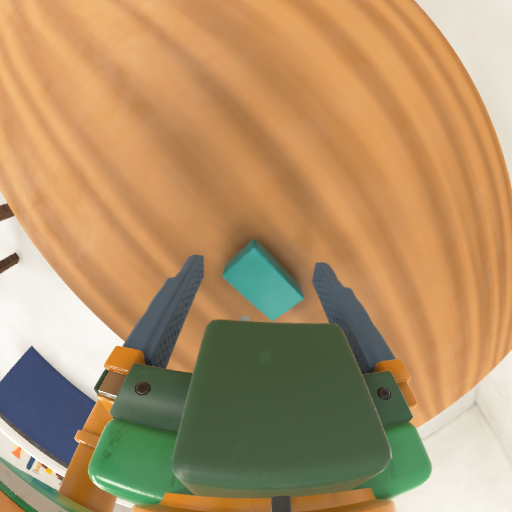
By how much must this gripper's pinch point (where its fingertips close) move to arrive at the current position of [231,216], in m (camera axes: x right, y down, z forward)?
(-0.022, -0.040, 0.010)

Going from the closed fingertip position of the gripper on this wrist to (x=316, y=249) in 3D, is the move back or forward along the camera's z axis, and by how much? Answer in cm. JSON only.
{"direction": "forward", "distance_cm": 2.0}

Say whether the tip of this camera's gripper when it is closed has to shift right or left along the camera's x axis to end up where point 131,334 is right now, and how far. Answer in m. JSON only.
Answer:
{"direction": "left", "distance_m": 0.053}

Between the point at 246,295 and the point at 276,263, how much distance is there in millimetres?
35

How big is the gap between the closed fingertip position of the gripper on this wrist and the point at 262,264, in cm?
0.4

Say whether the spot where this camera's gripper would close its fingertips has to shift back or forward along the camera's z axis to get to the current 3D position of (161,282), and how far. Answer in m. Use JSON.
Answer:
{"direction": "forward", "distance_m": 0.033}

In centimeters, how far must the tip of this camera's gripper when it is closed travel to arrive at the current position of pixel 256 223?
3.7

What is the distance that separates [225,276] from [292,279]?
56mm

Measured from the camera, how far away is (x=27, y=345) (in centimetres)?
139.3

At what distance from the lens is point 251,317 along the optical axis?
0.214 m

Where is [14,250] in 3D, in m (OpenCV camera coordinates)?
(-1.735, -0.040, 1.015)

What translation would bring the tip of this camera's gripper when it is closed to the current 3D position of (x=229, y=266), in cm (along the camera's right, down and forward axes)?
(-2.3, -0.2, 0.7)

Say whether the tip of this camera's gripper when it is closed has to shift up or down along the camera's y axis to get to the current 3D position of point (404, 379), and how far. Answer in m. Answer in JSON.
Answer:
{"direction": "down", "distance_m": 0.036}

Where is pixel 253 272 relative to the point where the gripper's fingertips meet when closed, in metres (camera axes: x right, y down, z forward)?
(-0.004, 0.003, 0.004)

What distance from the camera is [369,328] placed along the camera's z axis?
3.74 inches

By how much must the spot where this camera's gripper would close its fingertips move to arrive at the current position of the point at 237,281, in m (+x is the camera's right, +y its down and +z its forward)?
(-0.016, 0.010, 0.007)

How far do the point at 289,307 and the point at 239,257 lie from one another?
5.8cm

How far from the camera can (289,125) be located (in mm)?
152

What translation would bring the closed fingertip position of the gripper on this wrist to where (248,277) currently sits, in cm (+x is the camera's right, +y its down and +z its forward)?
(-0.8, 0.7, 0.5)

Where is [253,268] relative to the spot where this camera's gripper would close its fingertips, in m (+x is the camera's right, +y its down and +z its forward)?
(-0.004, 0.000, 0.003)
